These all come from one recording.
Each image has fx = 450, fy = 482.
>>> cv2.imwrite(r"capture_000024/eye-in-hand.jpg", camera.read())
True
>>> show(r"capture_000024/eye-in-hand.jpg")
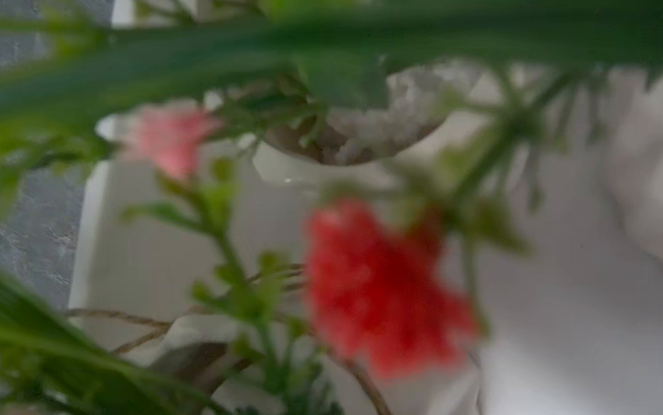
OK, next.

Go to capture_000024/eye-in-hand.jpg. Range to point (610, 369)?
5.2 inches
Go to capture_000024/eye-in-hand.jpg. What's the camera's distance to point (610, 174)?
5.3 inches
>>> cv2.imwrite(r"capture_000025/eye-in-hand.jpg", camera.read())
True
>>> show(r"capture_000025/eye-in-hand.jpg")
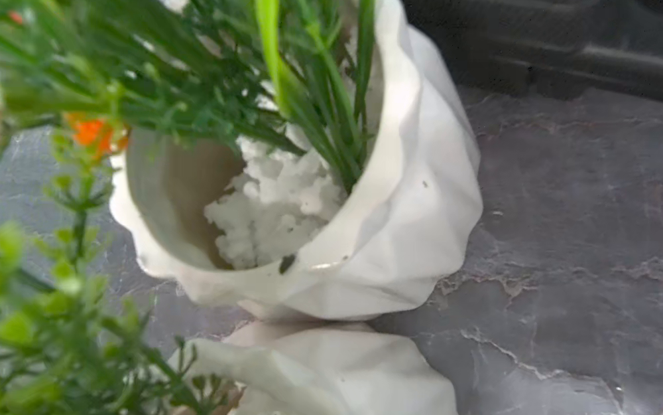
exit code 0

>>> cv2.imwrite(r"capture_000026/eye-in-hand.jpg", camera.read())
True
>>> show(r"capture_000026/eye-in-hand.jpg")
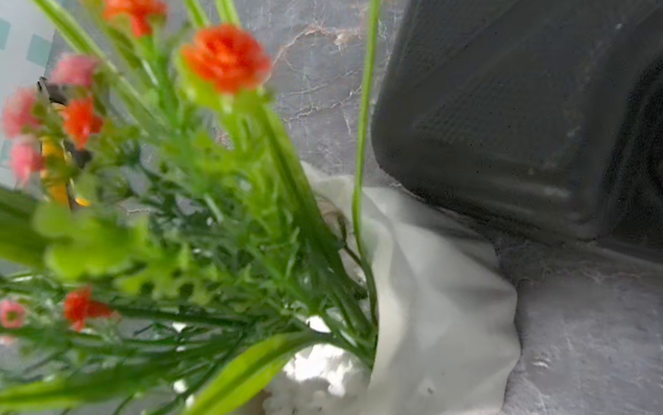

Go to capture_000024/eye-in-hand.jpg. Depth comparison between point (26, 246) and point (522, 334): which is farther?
point (26, 246)
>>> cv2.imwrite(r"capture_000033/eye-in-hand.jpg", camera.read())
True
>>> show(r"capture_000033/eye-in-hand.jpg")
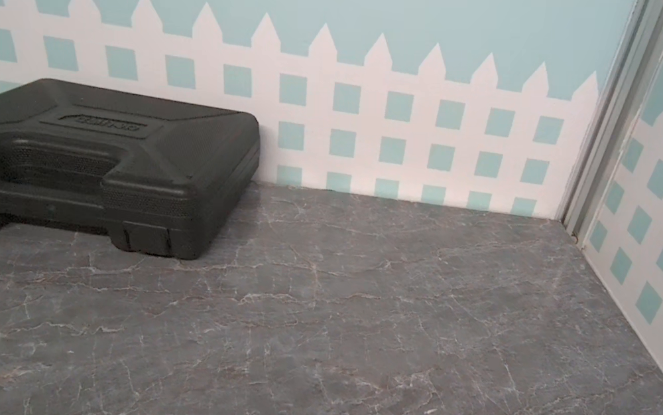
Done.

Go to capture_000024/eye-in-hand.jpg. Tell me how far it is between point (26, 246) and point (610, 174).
11.4 inches
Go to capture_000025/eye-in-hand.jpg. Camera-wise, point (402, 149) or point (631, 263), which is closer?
point (402, 149)
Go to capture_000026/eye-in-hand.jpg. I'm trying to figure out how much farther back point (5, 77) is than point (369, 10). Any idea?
14.0 inches
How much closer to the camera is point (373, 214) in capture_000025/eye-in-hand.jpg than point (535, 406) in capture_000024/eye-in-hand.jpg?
1.8 inches
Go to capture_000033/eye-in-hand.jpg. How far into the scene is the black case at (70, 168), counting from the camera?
15.8 inches
